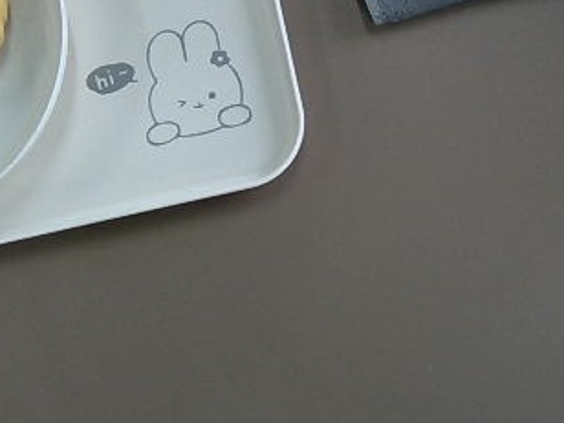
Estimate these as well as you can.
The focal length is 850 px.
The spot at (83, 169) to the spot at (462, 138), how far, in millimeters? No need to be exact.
208 mm.
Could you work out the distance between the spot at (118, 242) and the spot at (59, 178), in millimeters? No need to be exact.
50 mm.
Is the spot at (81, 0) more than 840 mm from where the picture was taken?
No.
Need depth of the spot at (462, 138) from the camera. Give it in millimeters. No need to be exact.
438 mm.
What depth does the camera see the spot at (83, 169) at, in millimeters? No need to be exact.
473 mm.
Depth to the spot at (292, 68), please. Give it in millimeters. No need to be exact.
446 mm.
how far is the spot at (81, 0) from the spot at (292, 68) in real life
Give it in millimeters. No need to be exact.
132 mm.
